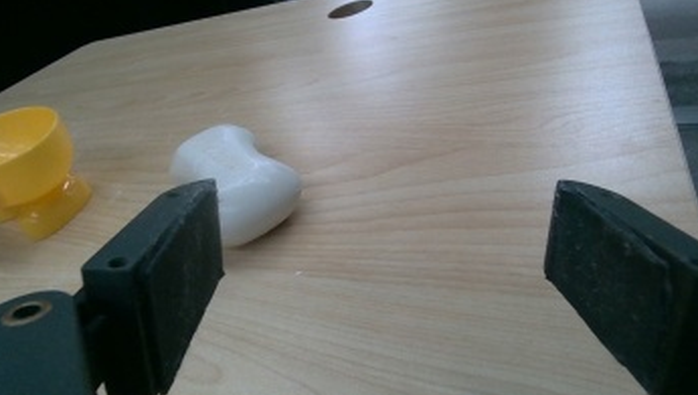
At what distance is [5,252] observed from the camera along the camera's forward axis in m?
0.279

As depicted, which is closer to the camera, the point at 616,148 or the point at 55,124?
the point at 616,148

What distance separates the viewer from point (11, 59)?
0.892m

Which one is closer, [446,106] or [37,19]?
[446,106]

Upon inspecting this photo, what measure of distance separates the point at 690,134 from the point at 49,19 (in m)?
1.542

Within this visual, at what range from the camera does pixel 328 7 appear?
1.658 ft

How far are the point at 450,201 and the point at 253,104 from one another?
0.206m

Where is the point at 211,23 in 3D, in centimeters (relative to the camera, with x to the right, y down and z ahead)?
(-20.0, -25.3, 62.9)

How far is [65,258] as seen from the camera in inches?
9.85

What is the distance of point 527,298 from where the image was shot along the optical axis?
147 millimetres

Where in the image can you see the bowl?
(3, 165)

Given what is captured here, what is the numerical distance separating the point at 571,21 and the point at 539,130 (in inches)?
5.19

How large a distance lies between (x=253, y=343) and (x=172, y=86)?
361 millimetres

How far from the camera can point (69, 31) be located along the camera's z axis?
0.989m

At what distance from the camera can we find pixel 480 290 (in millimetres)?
154

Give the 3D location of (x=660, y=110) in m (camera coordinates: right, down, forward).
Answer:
(0.142, -0.040, 0.198)

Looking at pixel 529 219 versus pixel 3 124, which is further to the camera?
pixel 3 124

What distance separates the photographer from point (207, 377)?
0.524ft
